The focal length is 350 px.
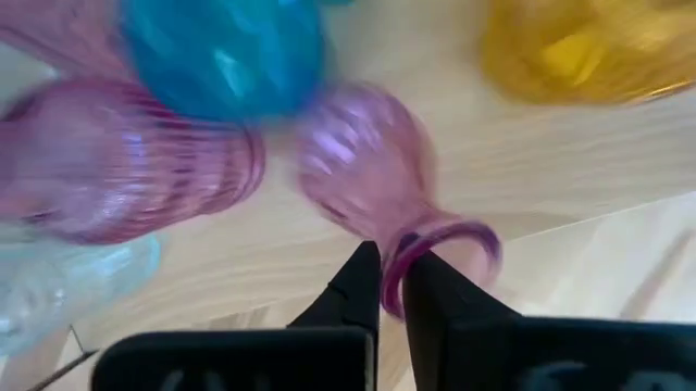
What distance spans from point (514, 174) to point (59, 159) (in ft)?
0.627

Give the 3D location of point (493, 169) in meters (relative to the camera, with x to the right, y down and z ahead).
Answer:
(0.071, -0.013, 0.182)

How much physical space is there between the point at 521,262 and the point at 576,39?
136 millimetres

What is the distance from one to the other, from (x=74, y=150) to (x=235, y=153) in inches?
2.38

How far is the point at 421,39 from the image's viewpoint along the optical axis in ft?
0.575

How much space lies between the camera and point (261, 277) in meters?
0.211

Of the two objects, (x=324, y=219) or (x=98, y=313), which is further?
(x=98, y=313)

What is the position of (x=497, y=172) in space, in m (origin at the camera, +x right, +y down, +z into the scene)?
(0.074, -0.012, 0.182)

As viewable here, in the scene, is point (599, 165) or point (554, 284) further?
point (554, 284)

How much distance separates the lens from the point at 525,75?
16.9 centimetres

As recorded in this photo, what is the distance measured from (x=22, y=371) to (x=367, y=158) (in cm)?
37.5

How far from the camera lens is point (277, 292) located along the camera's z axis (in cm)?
21.1

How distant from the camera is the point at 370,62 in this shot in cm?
18.1

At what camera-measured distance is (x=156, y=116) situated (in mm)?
126

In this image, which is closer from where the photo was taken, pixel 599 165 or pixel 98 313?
pixel 599 165

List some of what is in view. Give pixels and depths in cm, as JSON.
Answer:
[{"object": "pink vase", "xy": [374, 178], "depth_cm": 12.7}]

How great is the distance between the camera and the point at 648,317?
227 mm

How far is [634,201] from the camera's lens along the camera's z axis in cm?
17.5
